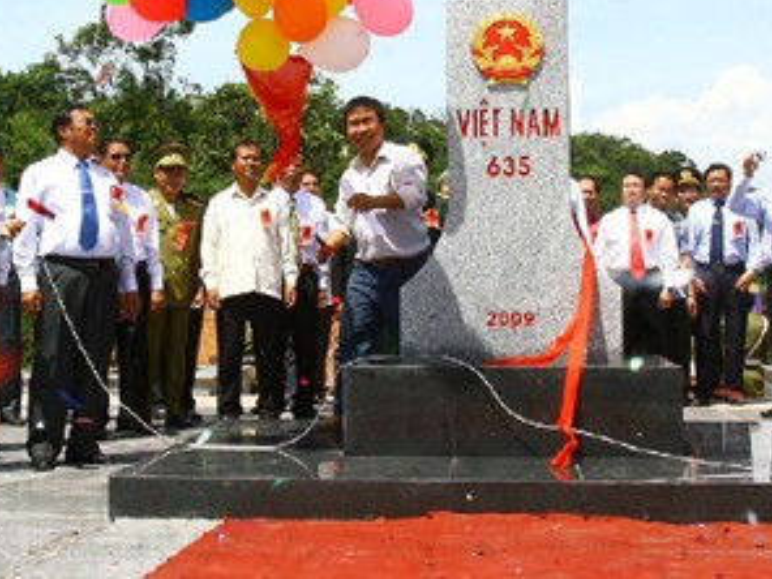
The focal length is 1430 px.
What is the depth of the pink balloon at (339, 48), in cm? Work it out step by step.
Opposite edges: (314, 67), (363, 27)
Real size ≈ 29.7 cm
Size in pixels = √((363 - 314)² + (67 - 27)²) = 63 px
Distance = focal length · real size / size in pixels = 1430 · 29.7 / 63 = 674.1 cm
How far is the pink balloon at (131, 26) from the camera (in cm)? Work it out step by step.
Opposite edges: (105, 7), (157, 35)
Real size ≈ 27.6 cm
Size in pixels = √((157 - 105)² + (35 - 7)²) = 59 px
Distance = focal length · real size / size in pixels = 1430 · 27.6 / 59 = 668.9 cm
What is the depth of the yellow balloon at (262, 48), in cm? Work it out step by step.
Opposite edges: (235, 47), (290, 47)
Real size ≈ 25.6 cm
Size in pixels = 290 - 235 = 55 px
Distance = focal length · real size / size in pixels = 1430 · 25.6 / 55 = 665.6 cm
